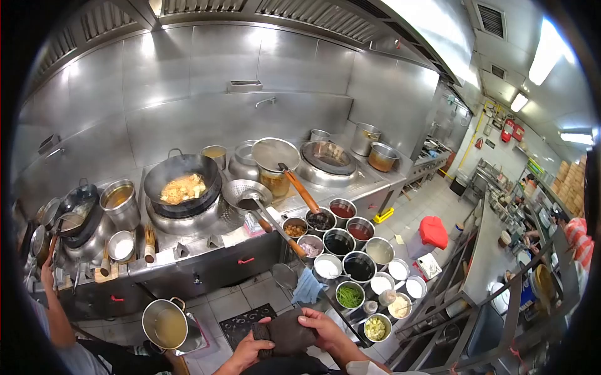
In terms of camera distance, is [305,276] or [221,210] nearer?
[305,276]

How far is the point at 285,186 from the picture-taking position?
3.925 feet

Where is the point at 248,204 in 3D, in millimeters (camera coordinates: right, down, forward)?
(-313, 72, 1038)

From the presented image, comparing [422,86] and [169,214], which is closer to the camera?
[169,214]

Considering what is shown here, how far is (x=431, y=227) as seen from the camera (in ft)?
5.478

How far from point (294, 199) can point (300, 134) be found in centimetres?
74.2

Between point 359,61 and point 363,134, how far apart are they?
910 mm

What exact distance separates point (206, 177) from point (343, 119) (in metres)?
1.664

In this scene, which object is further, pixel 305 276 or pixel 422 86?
pixel 422 86

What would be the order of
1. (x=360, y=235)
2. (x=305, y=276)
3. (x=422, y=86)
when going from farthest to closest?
(x=422, y=86) > (x=360, y=235) > (x=305, y=276)

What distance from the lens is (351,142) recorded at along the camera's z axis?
1941 mm

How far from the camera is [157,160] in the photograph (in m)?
1.105

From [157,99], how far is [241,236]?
115.8 cm

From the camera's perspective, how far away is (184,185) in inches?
36.70

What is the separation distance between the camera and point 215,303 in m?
1.234

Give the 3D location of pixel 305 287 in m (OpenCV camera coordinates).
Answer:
(0.002, 0.451, 0.834)

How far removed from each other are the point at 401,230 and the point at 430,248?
1.578 ft

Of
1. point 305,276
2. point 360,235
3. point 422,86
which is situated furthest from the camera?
point 422,86

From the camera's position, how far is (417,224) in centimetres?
234.6

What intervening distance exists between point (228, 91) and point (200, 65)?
32.4 cm

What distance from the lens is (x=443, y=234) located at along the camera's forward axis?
5.302 ft

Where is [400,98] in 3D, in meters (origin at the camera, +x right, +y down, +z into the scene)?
(0.919, -0.898, 1.533)

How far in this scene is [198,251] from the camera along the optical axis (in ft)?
2.482
